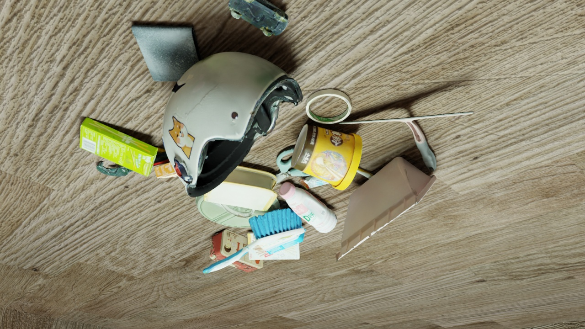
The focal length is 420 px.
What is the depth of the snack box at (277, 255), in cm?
128.0
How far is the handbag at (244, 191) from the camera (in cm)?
101.8
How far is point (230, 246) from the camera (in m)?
1.283
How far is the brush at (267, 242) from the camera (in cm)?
105.2
